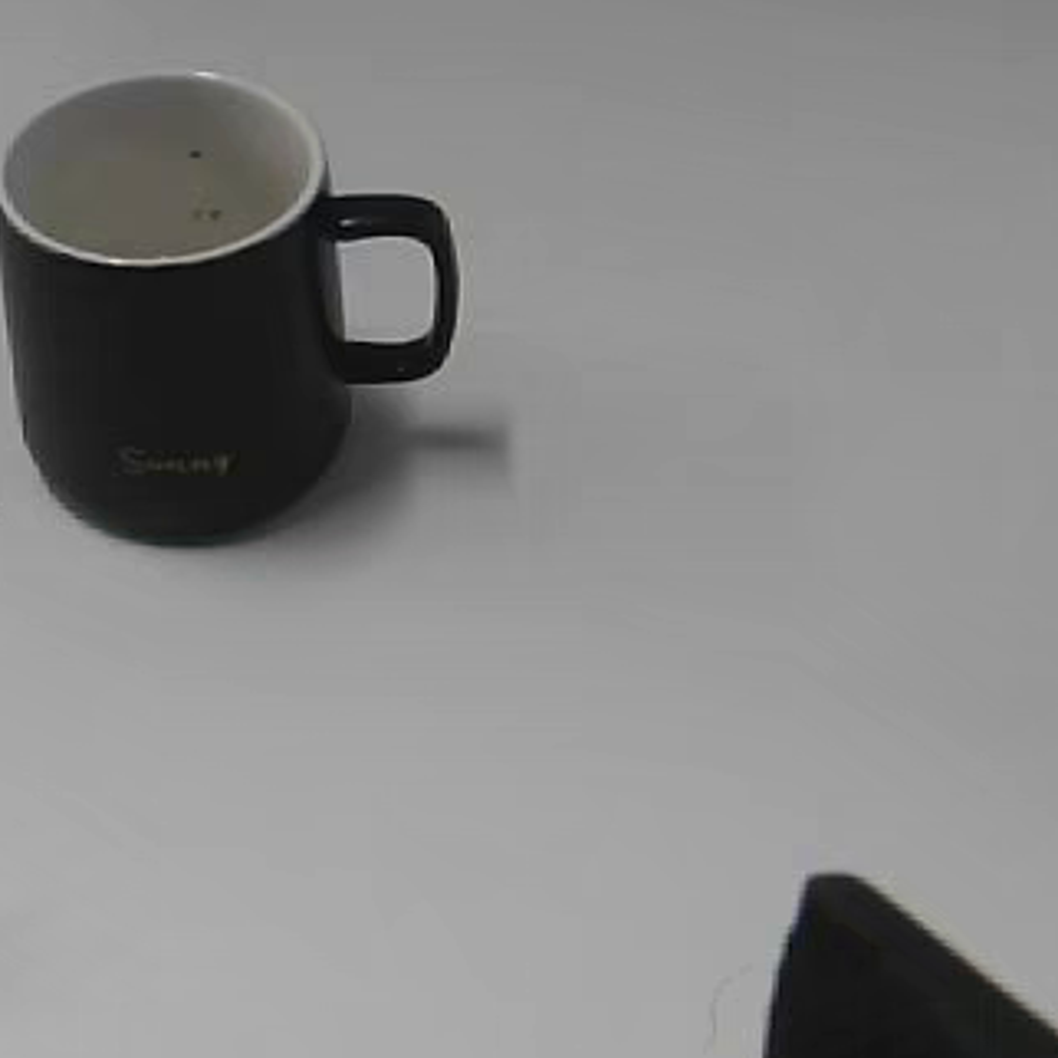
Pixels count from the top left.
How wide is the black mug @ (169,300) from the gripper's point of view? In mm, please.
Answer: 112
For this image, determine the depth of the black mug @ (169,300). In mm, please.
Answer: 368
